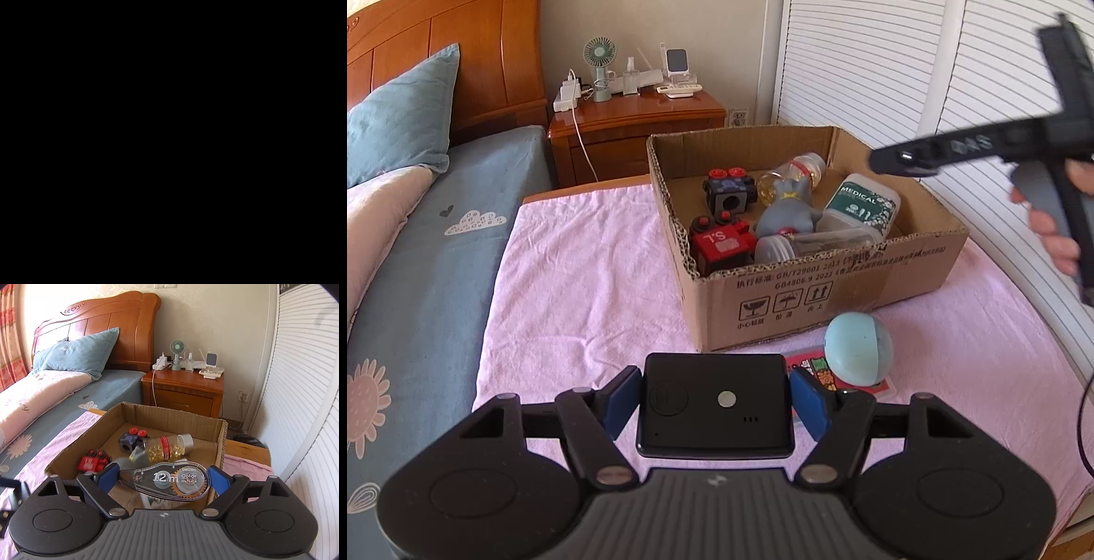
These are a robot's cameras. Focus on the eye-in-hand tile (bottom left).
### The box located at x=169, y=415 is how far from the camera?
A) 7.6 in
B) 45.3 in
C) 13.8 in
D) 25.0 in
C) 13.8 in

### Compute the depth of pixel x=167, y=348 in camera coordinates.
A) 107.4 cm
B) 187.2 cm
A) 107.4 cm

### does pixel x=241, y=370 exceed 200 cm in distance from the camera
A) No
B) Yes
A) No

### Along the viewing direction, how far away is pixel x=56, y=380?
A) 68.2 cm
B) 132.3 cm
A) 68.2 cm

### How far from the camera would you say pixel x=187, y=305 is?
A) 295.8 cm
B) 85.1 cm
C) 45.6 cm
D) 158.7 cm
B) 85.1 cm

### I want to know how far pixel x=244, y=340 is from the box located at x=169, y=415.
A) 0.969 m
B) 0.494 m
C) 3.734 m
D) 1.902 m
A) 0.969 m

